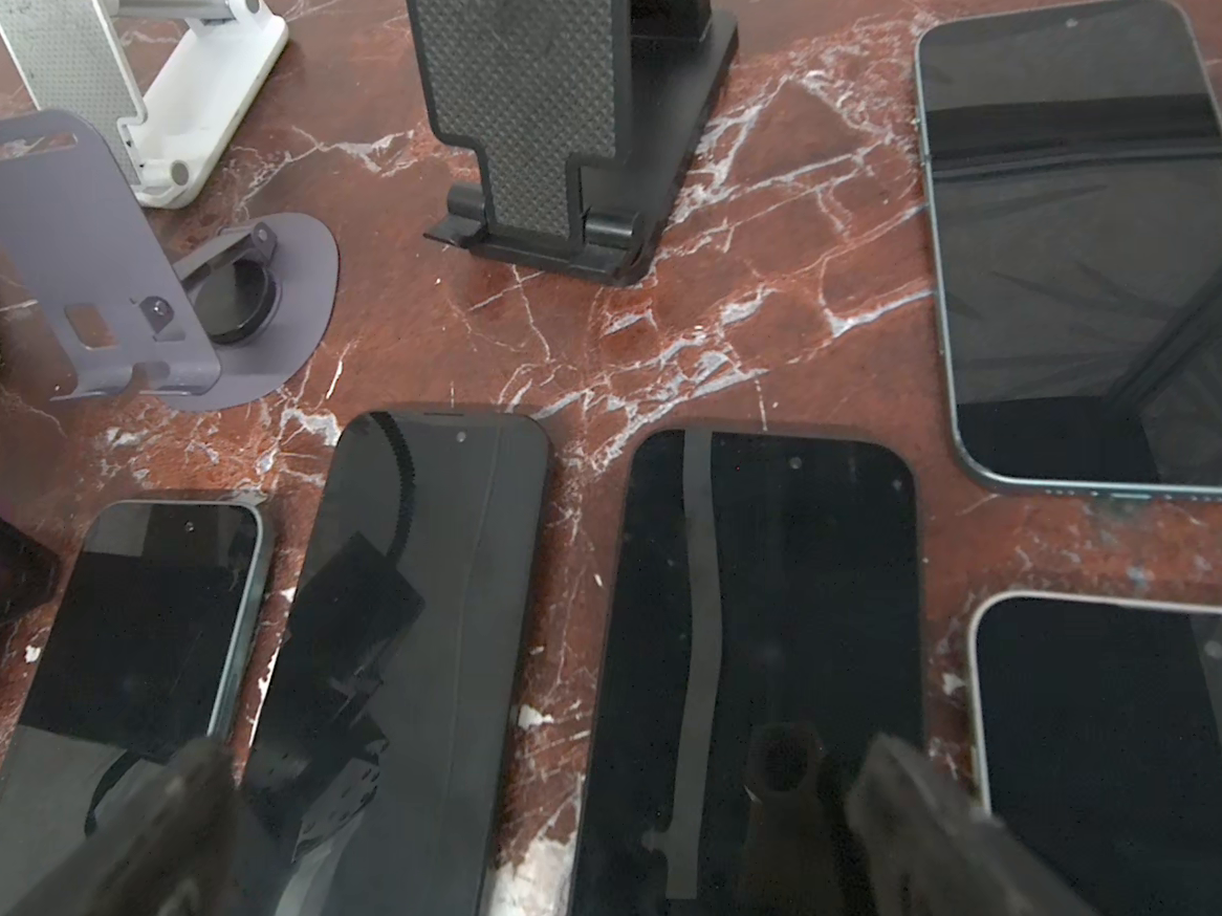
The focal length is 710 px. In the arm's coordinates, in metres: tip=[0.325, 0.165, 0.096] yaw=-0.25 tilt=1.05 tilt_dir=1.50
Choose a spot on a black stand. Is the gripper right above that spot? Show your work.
Black stand: at (574, 50)
Going straight down, the gripper lands at: (637, 796)
Offset right in the picture ≈ 0.009 m (measured in the arm's xy plane; from this camera angle, the point appears left of the landing spot)
Offset up in the picture ≈ 0.156 m
Picture right, in the arm's axes = (cos(yaw), sin(yaw)) = (cos(-0.25), sin(-0.25)) = (0.969, -0.247)
Picture up, in the arm's axes = (-sin(yaw), cos(yaw)) = (0.247, 0.969)
Move = offset right * picture right + offset up * picture up = 0.009 * (0.969, -0.247) + 0.156 * (0.247, 0.969) = (0.047, 0.149) m
Goal = tip + move = (0.325, 0.165) + (0.047, 0.149) = (0.372, 0.314) m
Length of the move = sqrt(0.047^2 + 0.149^2) = 0.156 m
Lined up (within 0.02 m)? 0.156 >= 0.02, so no
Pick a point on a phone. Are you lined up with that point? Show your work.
Phone: at (1119, 351)
Going straight down, the gripper lands at: (637, 796)
Offset right in the picture ≈ 0.127 m
Offset up in the picture ≈ 0.086 m
Picture right, in the arm's axes = (cos(yaw), sin(yaw)) = (cos(-0.25), sin(-0.25)) = (0.969, -0.247)
Picture up, in the arm's axes = (-sin(yaw), cos(yaw)) = (0.247, 0.969)
Move = offset right * picture right + offset up * picture up = 0.127 * (0.969, -0.247) + 0.086 * (0.247, 0.969) = (0.144, 0.052) m
Goal = tip + move = (0.325, 0.165) + (0.144, 0.052) = (0.469, 0.217) m
Length of the move = sqrt(0.144^2 + 0.052^2) = 0.153 m
Lined up (within 0.02 m)? 0.153 >= 0.02, so no
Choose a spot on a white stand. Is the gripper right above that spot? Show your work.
White stand: at (169, 124)
Going straight down, the gripper lands at: (637, 796)
Offset right in the picture ≈ -0.197 m
Offset up in the picture ≈ 0.260 m
Picture right, in the arm's axes = (cos(yaw), sin(yaw)) = (cos(-0.25), sin(-0.25)) = (0.969, -0.247)
Picture up, in the arm's axes = (-sin(yaw), cos(yaw)) = (0.247, 0.969)
Move = offset right * picture right + offset up * picture up = -0.197 * (0.969, -0.247) + 0.260 * (0.247, 0.969) = (-0.127, 0.301) m
Goal = tip + move = (0.325, 0.165) + (-0.127, 0.301) = (0.198, 0.466) m
Length of the move = sqrt((-0.127)^2 + 0.301^2) = 0.327 m
Lined up (within 0.02 m)? 0.327 >= 0.02, so no
